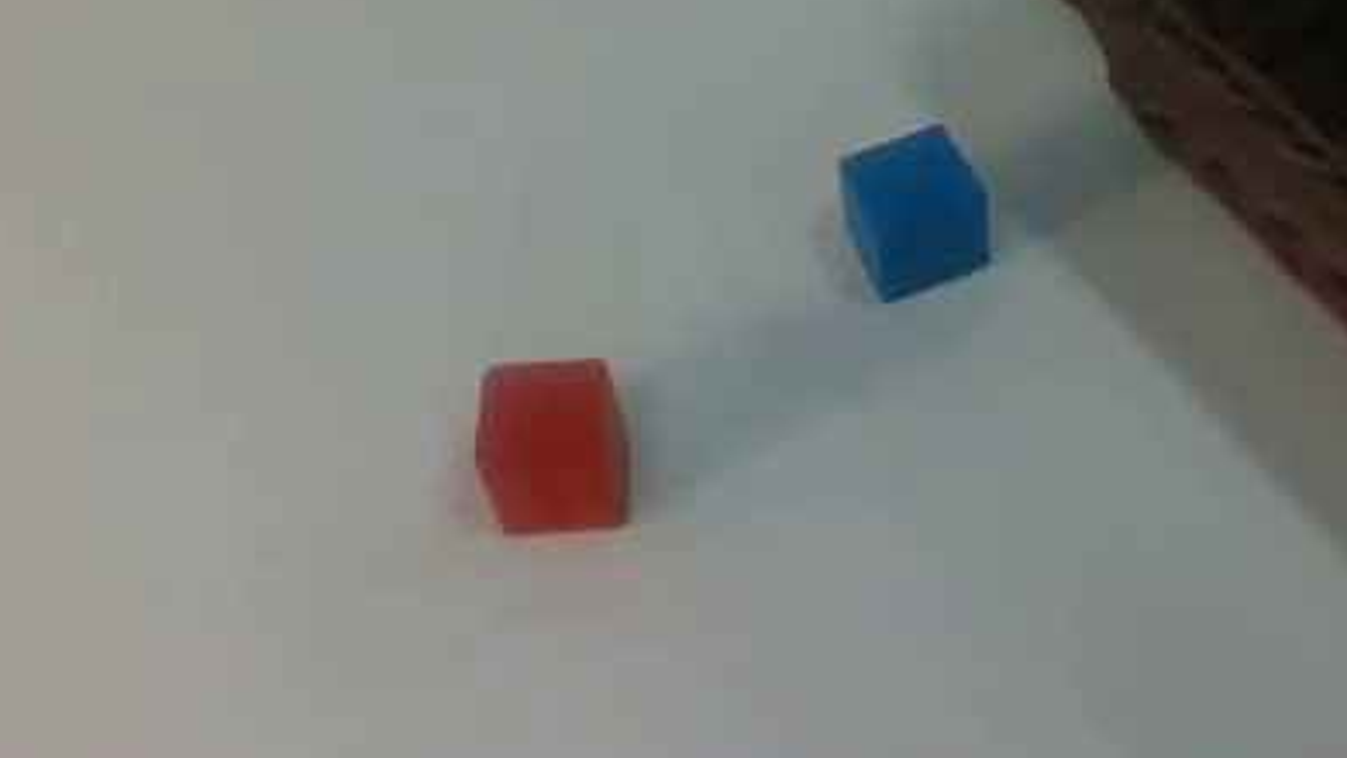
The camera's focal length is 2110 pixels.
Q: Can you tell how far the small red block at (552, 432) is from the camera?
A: I'd estimate 47.5 cm.
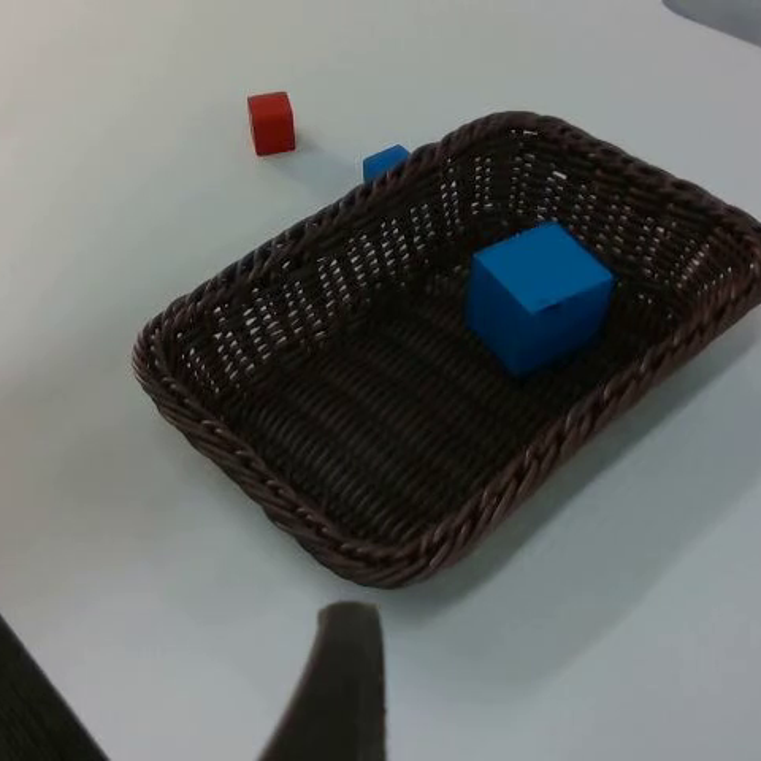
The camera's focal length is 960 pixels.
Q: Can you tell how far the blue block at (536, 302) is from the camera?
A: I'd estimate 47.0 cm.
